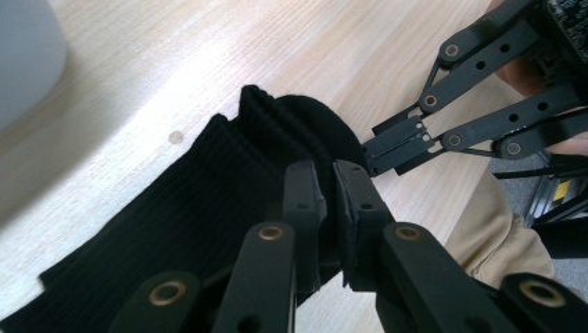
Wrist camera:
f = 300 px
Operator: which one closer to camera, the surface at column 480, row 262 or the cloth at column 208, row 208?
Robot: cloth at column 208, row 208
